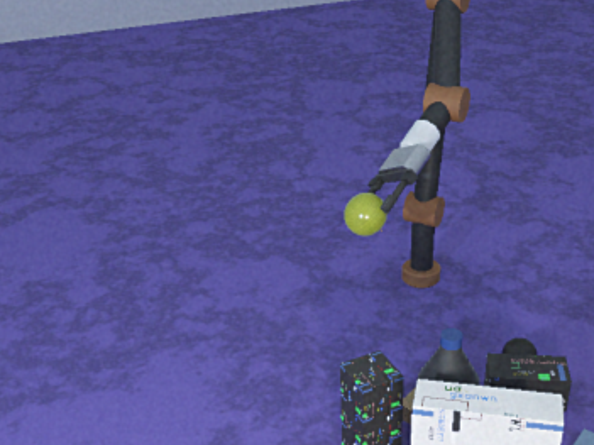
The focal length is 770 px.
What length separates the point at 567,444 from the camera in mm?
1247

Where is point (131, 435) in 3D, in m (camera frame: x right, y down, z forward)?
(-0.285, 0.367, 1.334)

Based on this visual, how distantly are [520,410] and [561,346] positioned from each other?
61.3 centimetres

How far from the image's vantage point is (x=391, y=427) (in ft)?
3.786

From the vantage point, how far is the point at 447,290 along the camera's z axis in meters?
1.688

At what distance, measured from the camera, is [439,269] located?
5.588 ft

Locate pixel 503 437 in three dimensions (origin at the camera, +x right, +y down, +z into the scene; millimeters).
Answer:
(259, 270, 934)

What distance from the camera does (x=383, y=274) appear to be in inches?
69.21

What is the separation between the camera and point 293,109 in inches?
108.86

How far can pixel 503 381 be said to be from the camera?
4.278ft

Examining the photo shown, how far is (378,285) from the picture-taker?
172.1 cm

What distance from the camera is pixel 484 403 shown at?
0.941 meters

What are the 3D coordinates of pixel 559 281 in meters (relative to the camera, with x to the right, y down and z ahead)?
(0.593, 0.132, 1.696)
